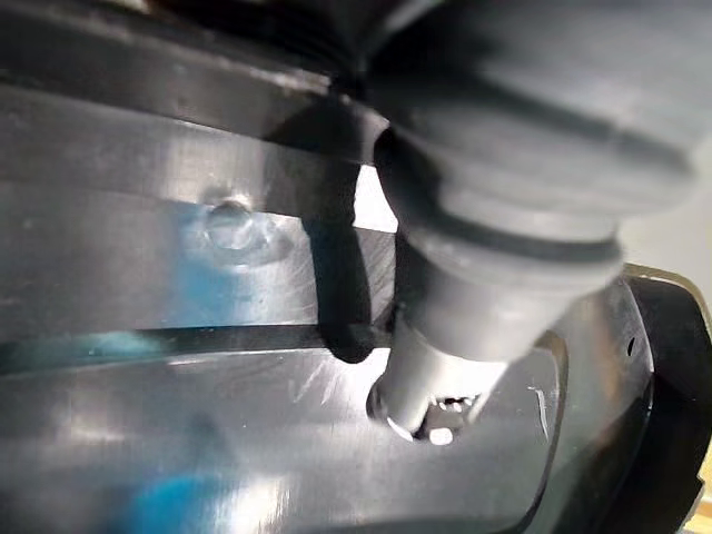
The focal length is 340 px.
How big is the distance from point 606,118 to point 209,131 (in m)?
0.083

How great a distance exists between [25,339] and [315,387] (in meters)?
0.071

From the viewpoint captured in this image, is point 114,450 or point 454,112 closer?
point 454,112

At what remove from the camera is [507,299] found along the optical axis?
0.066 meters

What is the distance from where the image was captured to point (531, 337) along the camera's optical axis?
2.94 inches

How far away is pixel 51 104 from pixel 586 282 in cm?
10.9

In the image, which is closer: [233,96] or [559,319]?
[233,96]

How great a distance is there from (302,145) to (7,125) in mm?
58

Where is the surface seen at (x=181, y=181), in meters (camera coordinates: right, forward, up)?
(-0.043, 0.078, 0.022)

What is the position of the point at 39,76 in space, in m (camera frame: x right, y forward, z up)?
(-0.063, 0.064, 0.039)

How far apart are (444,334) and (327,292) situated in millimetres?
38

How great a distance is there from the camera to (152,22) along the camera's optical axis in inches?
2.50

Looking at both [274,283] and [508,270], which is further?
[274,283]

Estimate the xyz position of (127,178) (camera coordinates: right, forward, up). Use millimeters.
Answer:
(-53, 75, 22)

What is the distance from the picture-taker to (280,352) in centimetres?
9.4

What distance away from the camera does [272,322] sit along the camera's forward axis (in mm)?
93

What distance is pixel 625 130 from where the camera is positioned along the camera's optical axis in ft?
0.217

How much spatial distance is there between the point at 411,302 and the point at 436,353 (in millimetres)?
14

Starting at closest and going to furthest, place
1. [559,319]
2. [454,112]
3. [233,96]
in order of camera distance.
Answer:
1. [454,112]
2. [233,96]
3. [559,319]

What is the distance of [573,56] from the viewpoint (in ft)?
0.201

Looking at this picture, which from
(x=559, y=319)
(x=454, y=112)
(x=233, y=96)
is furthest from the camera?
(x=559, y=319)

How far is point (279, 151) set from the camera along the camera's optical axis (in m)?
0.083

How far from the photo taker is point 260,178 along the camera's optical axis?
8.4cm
